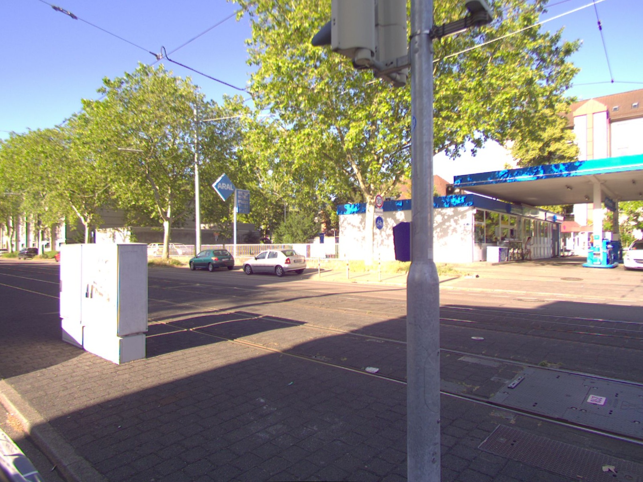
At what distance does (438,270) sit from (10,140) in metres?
55.5

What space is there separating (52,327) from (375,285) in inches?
463

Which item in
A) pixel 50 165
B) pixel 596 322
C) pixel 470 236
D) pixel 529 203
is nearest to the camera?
pixel 596 322

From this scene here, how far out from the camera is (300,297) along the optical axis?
1057 cm

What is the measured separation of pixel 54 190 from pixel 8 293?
3461cm

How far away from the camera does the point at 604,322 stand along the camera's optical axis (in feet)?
23.0

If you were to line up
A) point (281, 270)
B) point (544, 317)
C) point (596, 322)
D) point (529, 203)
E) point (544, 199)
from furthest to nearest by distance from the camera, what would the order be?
point (529, 203) > point (544, 199) > point (281, 270) > point (544, 317) > point (596, 322)

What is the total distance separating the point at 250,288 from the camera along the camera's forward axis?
1317 centimetres

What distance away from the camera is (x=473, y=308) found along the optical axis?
869 centimetres

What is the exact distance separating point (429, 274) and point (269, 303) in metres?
11.1

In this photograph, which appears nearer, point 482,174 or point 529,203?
point 482,174

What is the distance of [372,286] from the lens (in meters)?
15.7

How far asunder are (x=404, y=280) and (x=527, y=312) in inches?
372

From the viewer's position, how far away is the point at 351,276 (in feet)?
64.7

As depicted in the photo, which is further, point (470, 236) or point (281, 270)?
point (470, 236)

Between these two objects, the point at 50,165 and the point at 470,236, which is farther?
the point at 50,165

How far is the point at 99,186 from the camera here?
123 ft

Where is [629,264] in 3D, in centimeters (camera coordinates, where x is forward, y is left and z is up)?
(1923, -1462, -107)

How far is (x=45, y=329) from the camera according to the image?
672 cm

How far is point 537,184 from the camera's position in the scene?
22624 millimetres

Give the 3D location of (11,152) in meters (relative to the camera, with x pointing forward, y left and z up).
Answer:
(50.32, 39.37, 11.00)

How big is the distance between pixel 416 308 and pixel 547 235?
34365 mm

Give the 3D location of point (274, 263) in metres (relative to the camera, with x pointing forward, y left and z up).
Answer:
(21.51, 2.53, -1.19)
